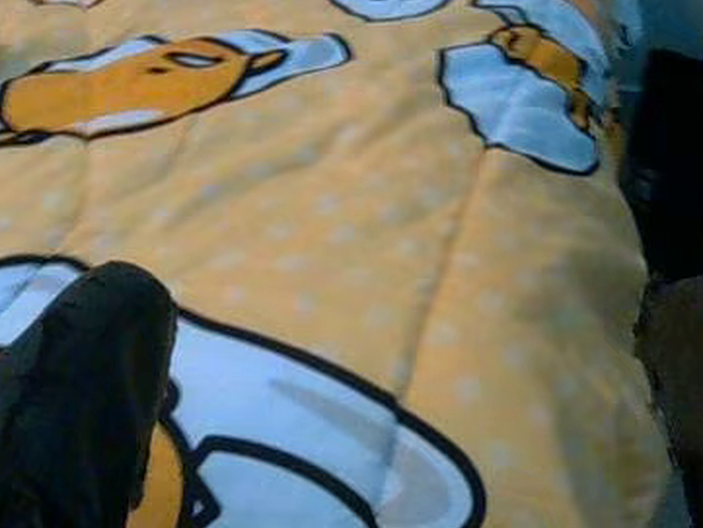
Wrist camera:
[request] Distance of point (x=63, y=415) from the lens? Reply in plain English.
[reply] Looking through the camera, point (x=63, y=415) is about 7.1 cm away.
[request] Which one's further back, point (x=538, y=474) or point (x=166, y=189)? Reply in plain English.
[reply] Of the two, point (x=538, y=474) and point (x=166, y=189), the farther is point (x=166, y=189).
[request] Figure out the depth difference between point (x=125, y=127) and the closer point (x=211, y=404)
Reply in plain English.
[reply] Taking point (x=211, y=404) as the reference, point (x=125, y=127) is farther away by 12.5 cm.
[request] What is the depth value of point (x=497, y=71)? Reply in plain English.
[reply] Looking through the camera, point (x=497, y=71) is about 46.2 cm away.
